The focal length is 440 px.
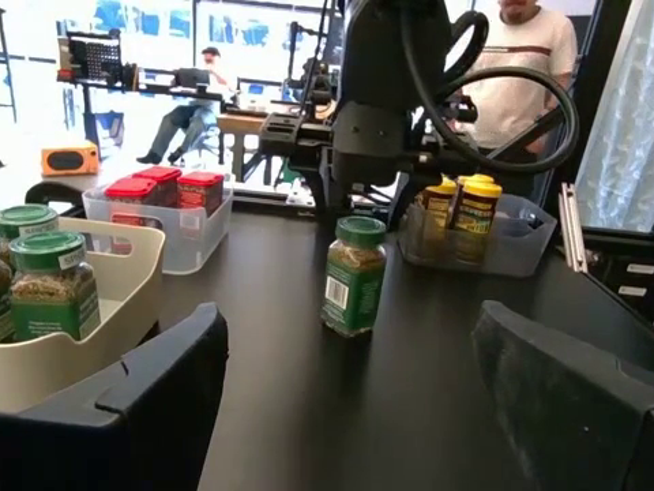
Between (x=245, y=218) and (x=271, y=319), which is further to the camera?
(x=245, y=218)

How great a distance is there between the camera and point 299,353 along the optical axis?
0.40 meters

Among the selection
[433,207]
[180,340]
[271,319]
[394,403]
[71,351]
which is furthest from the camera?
[433,207]

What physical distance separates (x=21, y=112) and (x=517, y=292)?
4005mm

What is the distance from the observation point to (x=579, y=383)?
71 mm

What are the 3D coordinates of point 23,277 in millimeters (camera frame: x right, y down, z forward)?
(-213, 22, 299)

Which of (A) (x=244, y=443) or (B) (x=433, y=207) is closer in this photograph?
(A) (x=244, y=443)

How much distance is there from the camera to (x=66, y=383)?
0.899 ft

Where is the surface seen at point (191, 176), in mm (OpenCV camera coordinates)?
(-182, -92, 585)

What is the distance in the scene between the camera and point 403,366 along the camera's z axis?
41.1cm

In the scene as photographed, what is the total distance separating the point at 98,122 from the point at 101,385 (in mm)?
3601

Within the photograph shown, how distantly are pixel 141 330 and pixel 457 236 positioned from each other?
1.383 ft

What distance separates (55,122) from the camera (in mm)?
3412

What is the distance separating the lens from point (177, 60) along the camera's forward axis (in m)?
3.30

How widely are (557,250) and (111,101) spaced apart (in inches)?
127.06

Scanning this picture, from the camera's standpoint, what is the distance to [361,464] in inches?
11.76

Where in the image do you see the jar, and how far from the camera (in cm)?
[353,277], 40.6 cm

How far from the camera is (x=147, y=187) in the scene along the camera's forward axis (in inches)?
20.06
